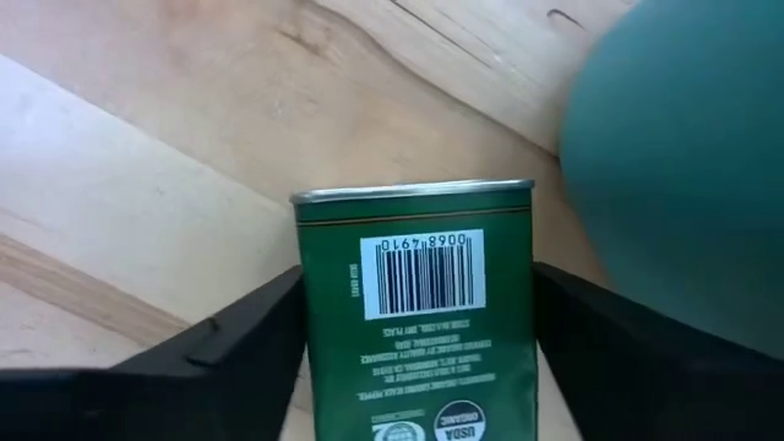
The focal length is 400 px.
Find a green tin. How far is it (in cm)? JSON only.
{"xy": [417, 320], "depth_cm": 9.5}
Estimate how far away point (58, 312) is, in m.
0.114
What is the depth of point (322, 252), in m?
0.091
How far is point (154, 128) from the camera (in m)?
0.113
